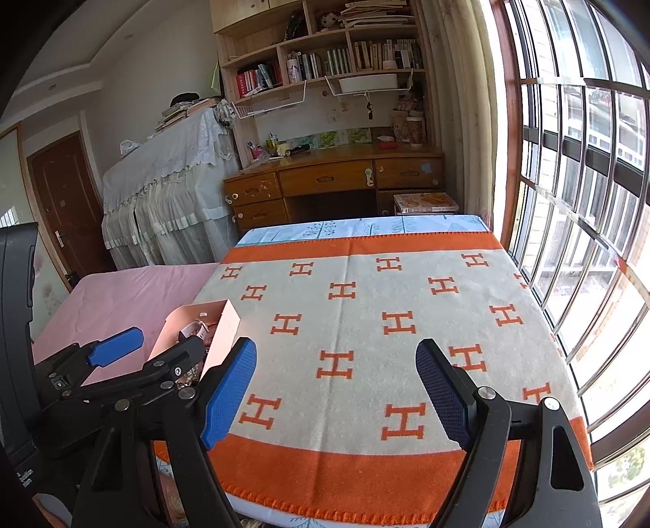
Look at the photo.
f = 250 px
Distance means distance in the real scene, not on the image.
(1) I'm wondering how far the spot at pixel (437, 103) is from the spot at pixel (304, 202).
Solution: Roughly 92.5 cm in a straight line.
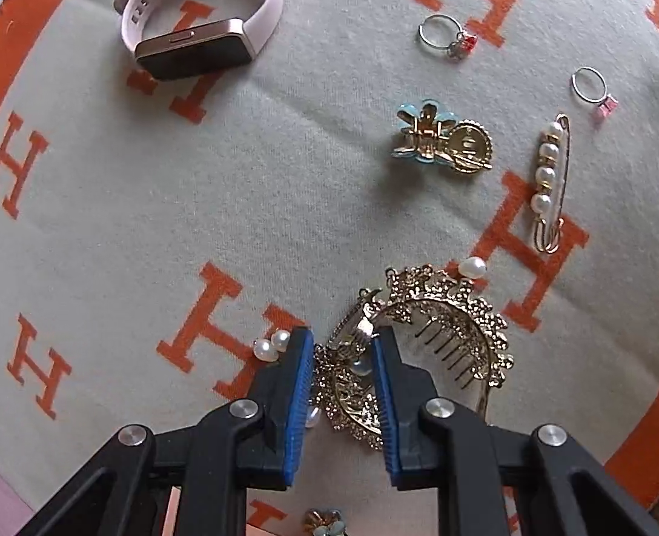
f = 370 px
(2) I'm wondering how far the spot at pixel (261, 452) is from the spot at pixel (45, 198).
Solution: Roughly 15.1 cm in a straight line.
